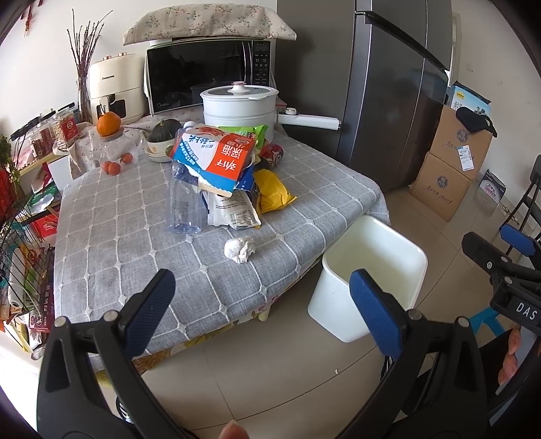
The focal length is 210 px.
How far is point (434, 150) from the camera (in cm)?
80.1
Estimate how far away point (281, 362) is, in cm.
44.3
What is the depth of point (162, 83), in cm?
54.2
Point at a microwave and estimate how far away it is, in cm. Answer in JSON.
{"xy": [183, 67], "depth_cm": 53.7}
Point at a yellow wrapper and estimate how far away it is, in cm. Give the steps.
Location: (275, 197)
Opposite edges: (267, 170), (277, 209)
Span in pixels = √((277 - 267)² + (209 - 170)²) = 40 px
Actual span ≈ 8.1 cm
Distance = focal length × actual span / span in pixels = 210 × 8.1 / 40 = 42.5 cm
